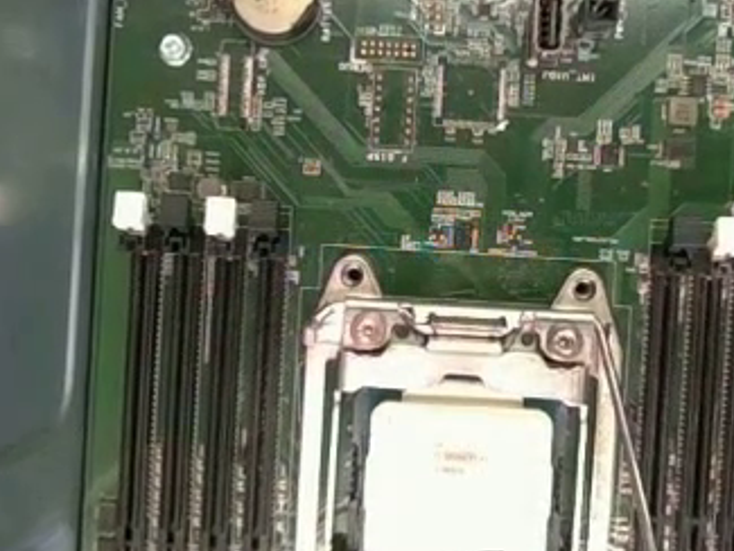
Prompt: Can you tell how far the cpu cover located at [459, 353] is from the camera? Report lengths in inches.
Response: 8.3 in

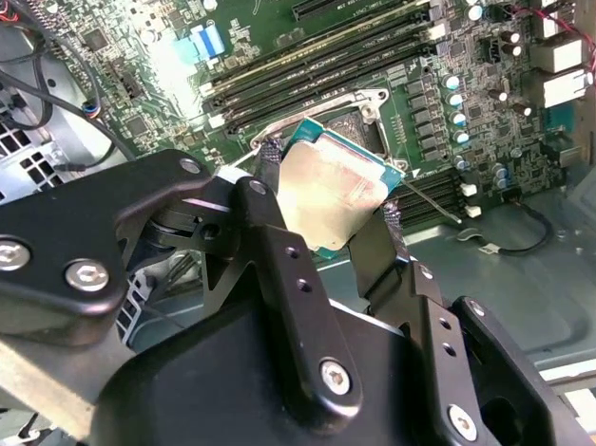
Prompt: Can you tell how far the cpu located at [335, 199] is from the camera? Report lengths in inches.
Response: 5.8 in

